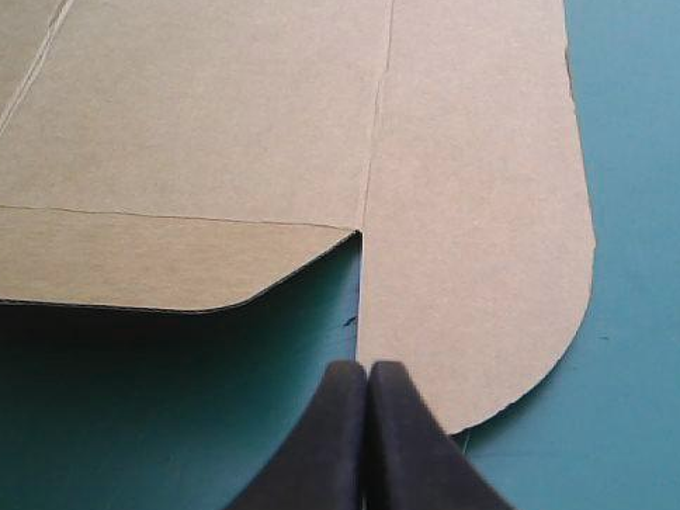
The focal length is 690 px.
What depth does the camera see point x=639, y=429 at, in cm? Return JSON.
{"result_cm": 24.8}

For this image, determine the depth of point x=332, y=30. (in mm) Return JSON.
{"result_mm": 387}

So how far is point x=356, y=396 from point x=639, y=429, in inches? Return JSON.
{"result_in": 7.2}

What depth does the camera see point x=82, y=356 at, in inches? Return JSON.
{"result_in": 10.9}

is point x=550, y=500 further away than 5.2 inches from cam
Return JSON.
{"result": true}

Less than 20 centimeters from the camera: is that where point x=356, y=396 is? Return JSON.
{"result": true}

